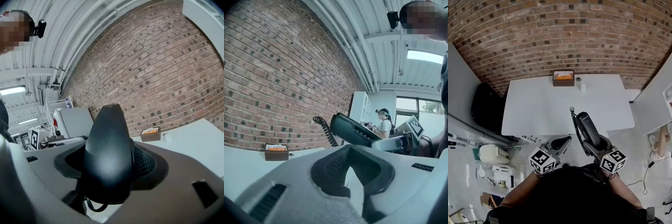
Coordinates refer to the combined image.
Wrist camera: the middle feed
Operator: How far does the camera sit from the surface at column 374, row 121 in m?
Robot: roughly 2.14 meters
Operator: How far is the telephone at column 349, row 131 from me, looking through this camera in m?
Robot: roughly 0.15 meters
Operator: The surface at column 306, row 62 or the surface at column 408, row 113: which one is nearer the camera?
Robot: the surface at column 306, row 62
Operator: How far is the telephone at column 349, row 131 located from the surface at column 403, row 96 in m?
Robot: roughly 3.08 meters
